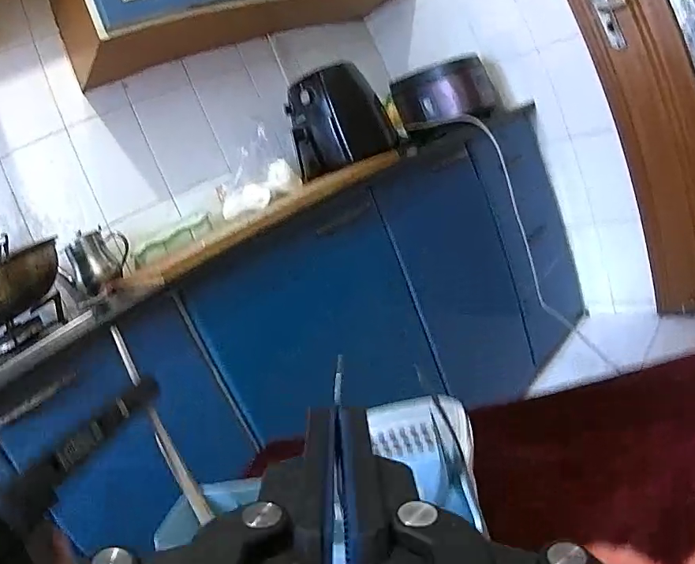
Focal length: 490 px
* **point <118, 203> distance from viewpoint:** 116 centimeters
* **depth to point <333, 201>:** 95 centimeters
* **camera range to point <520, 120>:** 139 centimeters
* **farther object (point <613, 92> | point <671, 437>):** point <613, 92>
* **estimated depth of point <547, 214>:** 145 centimeters
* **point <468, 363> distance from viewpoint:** 119 centimeters
